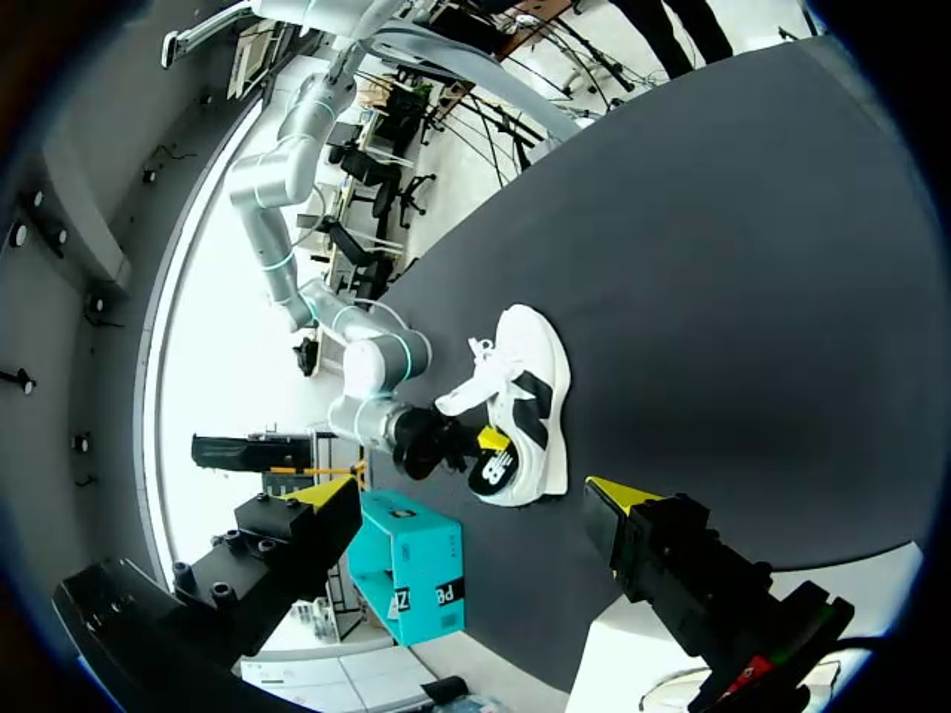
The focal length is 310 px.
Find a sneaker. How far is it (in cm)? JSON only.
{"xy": [520, 379], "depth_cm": 40.5}
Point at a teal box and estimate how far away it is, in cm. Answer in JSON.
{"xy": [404, 556], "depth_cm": 49.9}
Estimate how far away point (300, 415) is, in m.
2.872
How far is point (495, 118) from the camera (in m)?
2.013
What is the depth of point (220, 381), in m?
2.429
